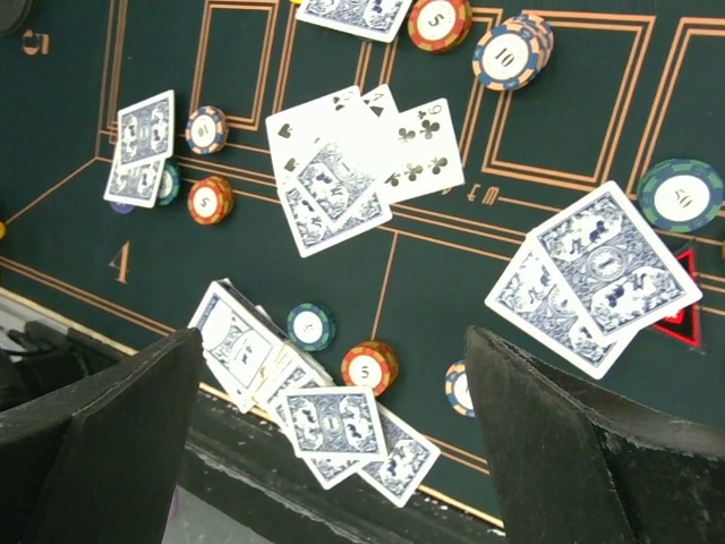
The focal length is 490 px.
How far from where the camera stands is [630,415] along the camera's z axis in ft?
0.28

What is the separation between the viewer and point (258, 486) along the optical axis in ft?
1.48

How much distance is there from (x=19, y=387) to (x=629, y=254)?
517mm

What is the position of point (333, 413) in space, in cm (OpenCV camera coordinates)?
(-2.4, 11.5, 39.8)

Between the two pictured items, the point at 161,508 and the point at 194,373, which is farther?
the point at 194,373

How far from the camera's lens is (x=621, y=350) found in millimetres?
316

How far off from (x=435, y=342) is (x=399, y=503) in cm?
13.8

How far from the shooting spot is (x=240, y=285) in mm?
445

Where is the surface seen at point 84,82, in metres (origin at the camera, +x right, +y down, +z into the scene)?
(-0.295, -0.201, 0.504)

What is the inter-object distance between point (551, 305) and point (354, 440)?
0.18m

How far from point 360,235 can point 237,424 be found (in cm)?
22.1

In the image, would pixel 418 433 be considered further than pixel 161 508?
Yes

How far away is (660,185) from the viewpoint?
0.30m

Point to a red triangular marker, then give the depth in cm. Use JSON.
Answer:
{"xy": [683, 317], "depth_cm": 30.8}

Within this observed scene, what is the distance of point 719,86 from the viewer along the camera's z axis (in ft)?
0.97

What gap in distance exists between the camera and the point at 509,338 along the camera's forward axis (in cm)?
35.6

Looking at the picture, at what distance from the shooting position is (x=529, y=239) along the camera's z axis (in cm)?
34.3

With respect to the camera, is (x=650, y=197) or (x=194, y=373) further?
(x=650, y=197)
